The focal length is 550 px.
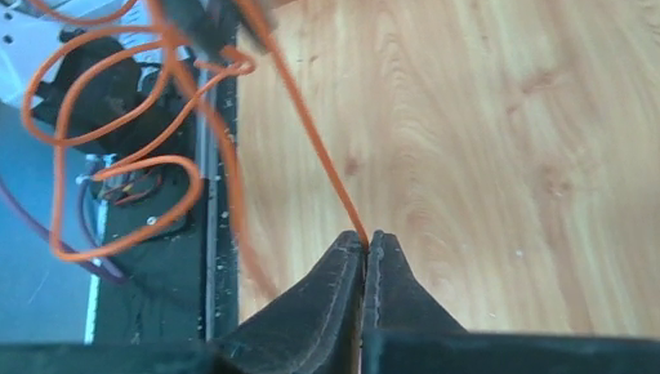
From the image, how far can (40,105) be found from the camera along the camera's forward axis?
17.63 inches

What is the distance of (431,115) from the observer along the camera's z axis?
459 millimetres

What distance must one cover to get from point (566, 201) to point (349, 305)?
33.0 centimetres

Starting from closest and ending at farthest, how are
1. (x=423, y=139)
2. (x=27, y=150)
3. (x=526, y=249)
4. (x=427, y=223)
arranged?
1. (x=526, y=249)
2. (x=427, y=223)
3. (x=423, y=139)
4. (x=27, y=150)

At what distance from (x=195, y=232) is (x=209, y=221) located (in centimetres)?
1.6

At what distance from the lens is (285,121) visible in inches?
20.89

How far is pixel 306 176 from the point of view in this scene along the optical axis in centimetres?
49.5

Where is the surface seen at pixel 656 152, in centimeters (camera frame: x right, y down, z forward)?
(22.7, -2.4, 36.2)

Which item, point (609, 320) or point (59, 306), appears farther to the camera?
point (59, 306)

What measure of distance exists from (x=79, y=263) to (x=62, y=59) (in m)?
0.219

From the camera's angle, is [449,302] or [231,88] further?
[231,88]

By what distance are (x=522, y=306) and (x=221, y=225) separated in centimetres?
28.0

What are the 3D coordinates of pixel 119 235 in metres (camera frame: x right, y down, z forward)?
(-0.205, 0.047, 0.564)

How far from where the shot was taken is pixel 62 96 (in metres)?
0.450

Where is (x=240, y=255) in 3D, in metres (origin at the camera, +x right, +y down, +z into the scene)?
(-0.077, 0.060, 0.497)

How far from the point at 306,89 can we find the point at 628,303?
1.099 feet

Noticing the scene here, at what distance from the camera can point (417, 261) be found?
0.417 m

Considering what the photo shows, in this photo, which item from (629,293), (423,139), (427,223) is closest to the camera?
(629,293)

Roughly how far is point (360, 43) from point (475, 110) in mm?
142

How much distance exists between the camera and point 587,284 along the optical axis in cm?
35.4

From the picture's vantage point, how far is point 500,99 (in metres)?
0.433

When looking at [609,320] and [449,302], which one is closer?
[609,320]

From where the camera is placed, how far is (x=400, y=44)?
0.501 meters
